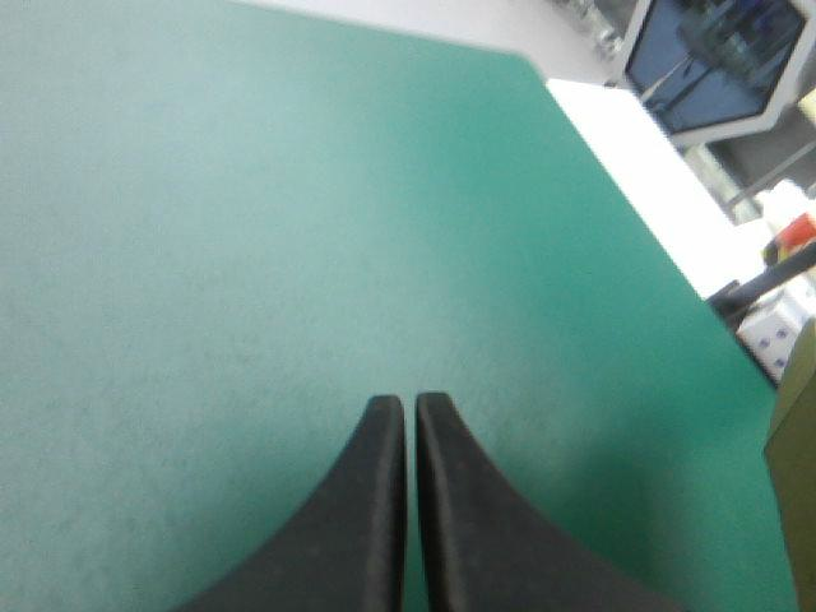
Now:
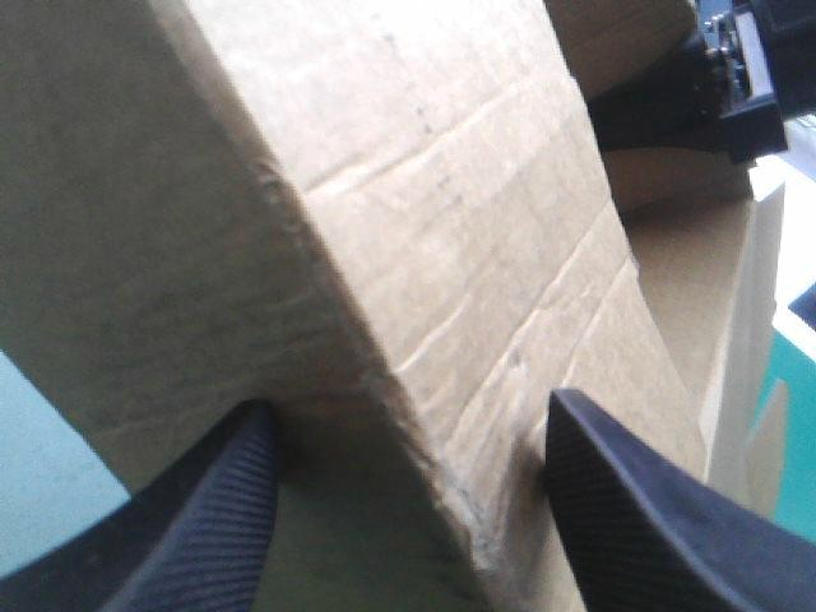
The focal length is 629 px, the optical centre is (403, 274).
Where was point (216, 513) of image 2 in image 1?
on the gripper
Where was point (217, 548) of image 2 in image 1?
on the gripper
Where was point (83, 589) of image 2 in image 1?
on the gripper
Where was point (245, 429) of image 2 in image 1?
on the gripper
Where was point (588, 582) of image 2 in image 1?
on the gripper
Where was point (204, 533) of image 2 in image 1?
on the gripper
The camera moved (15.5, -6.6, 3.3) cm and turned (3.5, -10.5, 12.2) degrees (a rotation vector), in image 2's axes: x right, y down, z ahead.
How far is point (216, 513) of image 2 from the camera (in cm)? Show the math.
Same point in image 1: it moves with the camera, so can't triangulate
Estimated depth ≈ 8.6 cm
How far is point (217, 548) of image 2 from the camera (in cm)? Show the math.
Same point in image 1: it moves with the camera, so can't triangulate
Estimated depth ≈ 8.7 cm
